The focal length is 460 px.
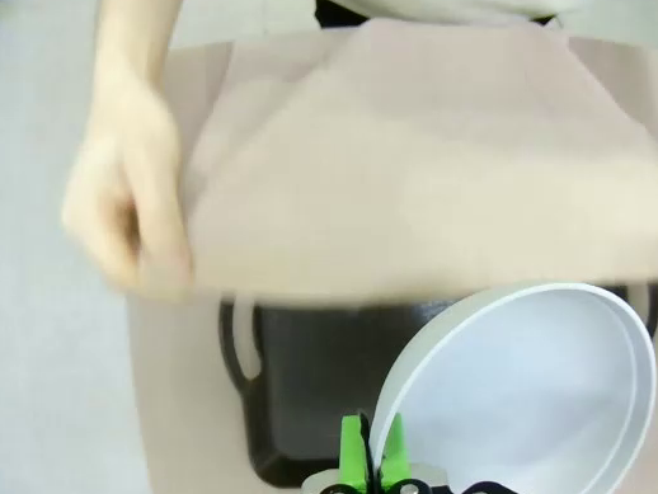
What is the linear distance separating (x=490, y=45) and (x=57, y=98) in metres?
1.327

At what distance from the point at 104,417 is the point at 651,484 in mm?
1254

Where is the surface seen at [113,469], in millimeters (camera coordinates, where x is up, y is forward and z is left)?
(-615, 1095, 614)

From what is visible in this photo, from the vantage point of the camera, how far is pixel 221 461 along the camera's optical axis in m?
0.399

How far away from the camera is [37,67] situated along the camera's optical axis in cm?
125.7

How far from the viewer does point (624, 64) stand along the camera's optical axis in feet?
1.600

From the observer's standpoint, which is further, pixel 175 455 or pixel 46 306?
pixel 46 306

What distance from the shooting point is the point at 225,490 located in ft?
1.304

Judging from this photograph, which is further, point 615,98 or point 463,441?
point 615,98

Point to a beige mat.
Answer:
[452,165]

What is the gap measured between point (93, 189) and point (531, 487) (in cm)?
25.8

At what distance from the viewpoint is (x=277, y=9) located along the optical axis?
134.8 cm

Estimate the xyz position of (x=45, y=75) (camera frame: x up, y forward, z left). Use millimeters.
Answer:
(579, 1255, 939)

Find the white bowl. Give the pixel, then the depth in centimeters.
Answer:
(529,394), 15.6 centimeters

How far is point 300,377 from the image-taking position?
16.31 inches

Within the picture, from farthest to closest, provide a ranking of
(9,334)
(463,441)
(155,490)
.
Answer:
(9,334) > (155,490) > (463,441)

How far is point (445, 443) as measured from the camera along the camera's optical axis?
15.5cm

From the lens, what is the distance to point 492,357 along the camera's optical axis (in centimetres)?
15.2

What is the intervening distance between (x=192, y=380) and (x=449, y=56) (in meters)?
0.421
